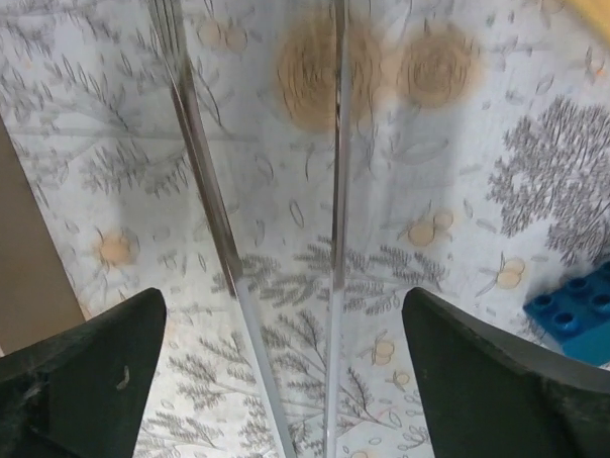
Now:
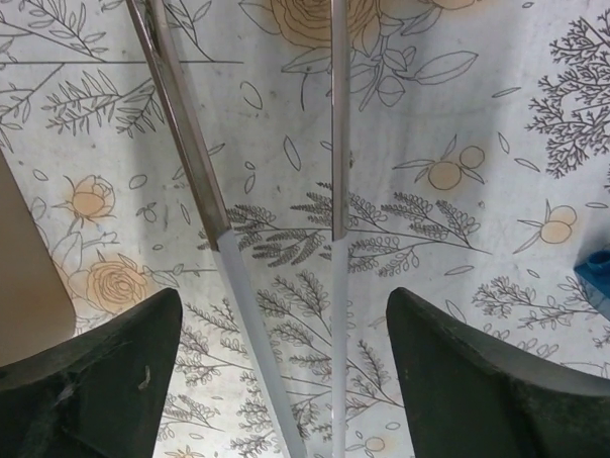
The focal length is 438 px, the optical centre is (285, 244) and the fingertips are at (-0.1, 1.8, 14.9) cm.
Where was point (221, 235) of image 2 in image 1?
[236, 275]
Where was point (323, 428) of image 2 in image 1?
[315, 444]
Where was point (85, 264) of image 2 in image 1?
[108, 303]
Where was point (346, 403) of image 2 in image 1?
[337, 421]
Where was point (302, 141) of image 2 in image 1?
[305, 203]
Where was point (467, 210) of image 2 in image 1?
[438, 262]
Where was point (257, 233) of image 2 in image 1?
[264, 279]
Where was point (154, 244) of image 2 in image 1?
[172, 287]
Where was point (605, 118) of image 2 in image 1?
[544, 193]
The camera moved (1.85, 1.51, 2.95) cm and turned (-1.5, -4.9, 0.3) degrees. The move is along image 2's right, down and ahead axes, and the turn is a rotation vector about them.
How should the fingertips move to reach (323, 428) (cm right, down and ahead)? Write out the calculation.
In image 1: (315, 444)
Lens distortion: small
Corrected for the turn = (315, 444) rotated by (1.5, 4.9, -0.3) degrees = (353, 432)
Parallax in x = 353 - 323 = 30 px
Pixels from centre = 353 - 285 = 68 px
Depth = (focal length · move right - pixels from centre · move ahead) / parallax = (438 · 1.85 - 68 · 2.95) / 30 = (810.3 - 200.6) / 30 = 609.7 / 30 = 20.3 cm
Right of the camera = (x - centre x) · depth / focal length = (323 - 285) · 20.3 / 438 = 1.8 cm
Down from the camera = (y - centre y) · depth / focal length = (428 - 244) · 20.3 / 438 = 8.5 cm
From the fingertips = (right, down, depth) - fingertips = (1.8, 8.5, 20.3) - (-0.1, 1.8, 14.9) = (1.9, 6.7, 5.4) cm
Would the fingertips close on that exact spot? no
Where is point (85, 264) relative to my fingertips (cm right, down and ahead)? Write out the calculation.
In image 1: (108, 303)
Lens distortion: small
Corrected for the turn = (108, 303) rotated by (1.5, 4.9, -0.3) degrees = (151, 291)
Parallax in x = 151 - 85 = 66 px
Pixels from centre = 151 - 285 = -134 px
Depth = (focal length · move right - pixels from centre · move ahead) / parallax = (438 · 1.85 - (-134) · 2.95) / 66 = (810.3 - (-395.3)) / 66 = 1205.6 / 66 = 18.3 cm
Right of the camera = (x - centre x) · depth / focal length = (85 - 285) · 18.3 / 438 = -8.4 cm
Down from the camera = (y - centre y) · depth / focal length = (264 - 244) · 18.3 / 438 = 0.8 cm
From the fingertips = (right, down, depth) - fingertips = (-8.4, 0.8, 18.3) - (-0.1, 1.8, 14.9) = (-8.3, -1.0, 3.4) cm
Would the fingertips close on that exact spot? no
